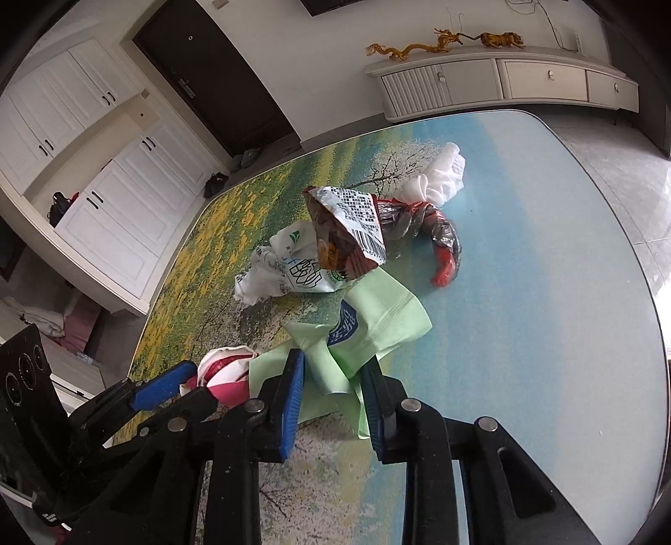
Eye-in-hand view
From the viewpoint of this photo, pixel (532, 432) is 3.3 in away.
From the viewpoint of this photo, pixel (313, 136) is 58.3 in away.
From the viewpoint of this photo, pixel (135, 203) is 56.5 in away.
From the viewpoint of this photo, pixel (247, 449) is 2.3 in away.
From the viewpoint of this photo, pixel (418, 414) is 2.8 in away.
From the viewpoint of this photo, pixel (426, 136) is 9.9 in away.
